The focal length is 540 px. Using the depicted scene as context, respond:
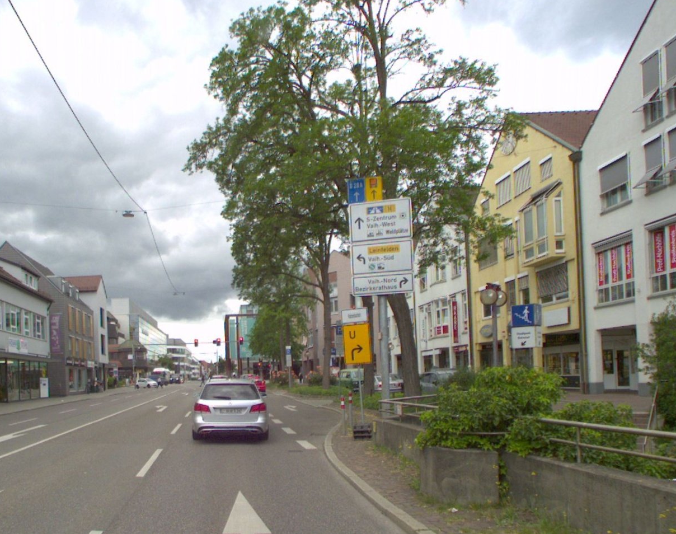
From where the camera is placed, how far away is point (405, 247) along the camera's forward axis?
14468mm

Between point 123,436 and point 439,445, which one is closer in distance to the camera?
point 439,445

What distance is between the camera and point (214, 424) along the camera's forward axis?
11267 mm

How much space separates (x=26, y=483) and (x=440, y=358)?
42267 mm

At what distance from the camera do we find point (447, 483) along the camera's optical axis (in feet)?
20.3

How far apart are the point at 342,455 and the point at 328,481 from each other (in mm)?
2314

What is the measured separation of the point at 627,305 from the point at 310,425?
57.0 ft

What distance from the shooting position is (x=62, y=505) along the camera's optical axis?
555 cm

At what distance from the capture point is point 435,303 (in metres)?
46.0

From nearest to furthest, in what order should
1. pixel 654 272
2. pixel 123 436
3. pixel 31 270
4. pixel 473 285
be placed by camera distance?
pixel 123 436, pixel 654 272, pixel 473 285, pixel 31 270

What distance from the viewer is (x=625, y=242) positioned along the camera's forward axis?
27.9m

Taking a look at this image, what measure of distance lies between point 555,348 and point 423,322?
1375 centimetres

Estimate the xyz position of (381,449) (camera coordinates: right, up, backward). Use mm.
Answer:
(763, -3302, -9995)

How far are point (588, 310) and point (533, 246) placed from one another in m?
5.00

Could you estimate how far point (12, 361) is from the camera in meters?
35.0

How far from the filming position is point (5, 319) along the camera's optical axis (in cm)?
3136

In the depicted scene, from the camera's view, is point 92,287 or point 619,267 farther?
point 92,287

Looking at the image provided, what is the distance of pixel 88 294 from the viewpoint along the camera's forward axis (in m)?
58.3

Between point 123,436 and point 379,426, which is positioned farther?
point 123,436

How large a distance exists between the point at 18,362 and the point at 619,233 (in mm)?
34965

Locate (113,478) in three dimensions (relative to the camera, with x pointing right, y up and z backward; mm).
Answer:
(-3281, -3034, -7148)

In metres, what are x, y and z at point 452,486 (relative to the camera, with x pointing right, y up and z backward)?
(1.25, -2.42, -6.15)

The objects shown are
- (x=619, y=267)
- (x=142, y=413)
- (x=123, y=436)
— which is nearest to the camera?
(x=123, y=436)
